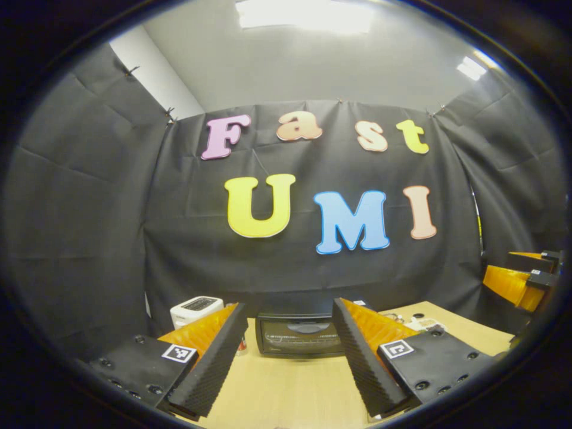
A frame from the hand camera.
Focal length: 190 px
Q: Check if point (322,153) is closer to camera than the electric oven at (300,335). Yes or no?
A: no
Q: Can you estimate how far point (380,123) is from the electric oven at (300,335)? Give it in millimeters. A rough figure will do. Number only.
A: 1427
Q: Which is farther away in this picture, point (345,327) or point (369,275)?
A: point (369,275)
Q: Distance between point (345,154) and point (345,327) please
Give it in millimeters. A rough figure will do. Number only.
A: 1069
